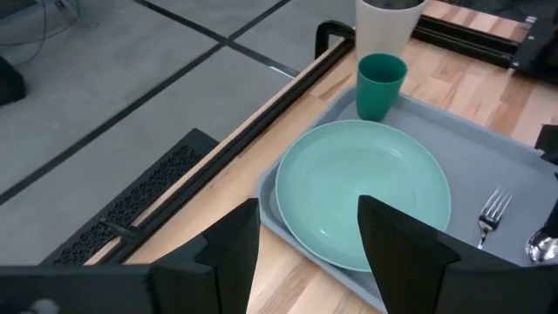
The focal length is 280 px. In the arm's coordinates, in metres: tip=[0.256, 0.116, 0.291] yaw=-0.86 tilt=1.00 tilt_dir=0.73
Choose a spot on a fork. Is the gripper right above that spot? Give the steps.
Fork: at (494, 208)
Spot straight below the gripper: below the picture
Offset right in the picture: about 0.293 m
Offset up in the picture: about 0.143 m
Picture right, in the arm's axes = (cos(yaw), sin(yaw)) = (cos(-0.86), sin(-0.86)) = (0.652, -0.758)
Picture up, in the arm's axes = (-sin(yaw), cos(yaw)) = (0.758, 0.652)
Move = offset right * picture right + offset up * picture up = 0.293 * (0.652, -0.758) + 0.143 * (0.758, 0.652) = (0.299, -0.129) m
Goal = tip + move = (0.256, 0.116) + (0.299, -0.129) = (0.555, -0.013) m
Length of the move = sqrt(0.299^2 + (-0.129)^2) = 0.326 m
Lined up (within 0.02 m)? 0.326 >= 0.02, so no
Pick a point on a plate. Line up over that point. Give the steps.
Plate: at (355, 158)
Spot straight below the gripper: below the picture
Offset right in the picture: about 0.101 m
Offset up in the picture: about 0.240 m
Picture right, in the arm's axes = (cos(yaw), sin(yaw)) = (cos(-0.86), sin(-0.86)) = (0.652, -0.758)
Picture up, in the arm's axes = (-sin(yaw), cos(yaw)) = (0.758, 0.652)
Move = offset right * picture right + offset up * picture up = 0.101 * (0.652, -0.758) + 0.240 * (0.758, 0.652) = (0.248, 0.080) m
Goal = tip + move = (0.256, 0.116) + (0.248, 0.080) = (0.504, 0.196) m
Length of the move = sqrt(0.248^2 + 0.080^2) = 0.261 m
Lined up already (within 0.02 m)? 0.261 >= 0.02, so no
